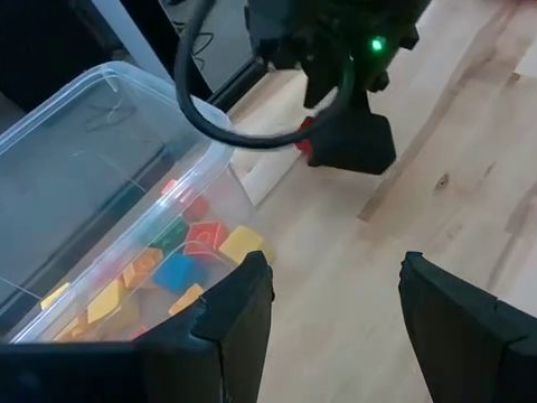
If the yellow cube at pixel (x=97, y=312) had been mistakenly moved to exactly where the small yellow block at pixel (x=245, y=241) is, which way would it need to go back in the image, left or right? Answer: Left
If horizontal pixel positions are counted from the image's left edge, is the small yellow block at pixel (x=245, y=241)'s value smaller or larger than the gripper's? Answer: Smaller
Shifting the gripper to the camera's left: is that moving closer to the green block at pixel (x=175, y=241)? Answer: Yes
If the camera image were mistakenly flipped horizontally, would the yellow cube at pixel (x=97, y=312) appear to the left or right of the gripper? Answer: Right
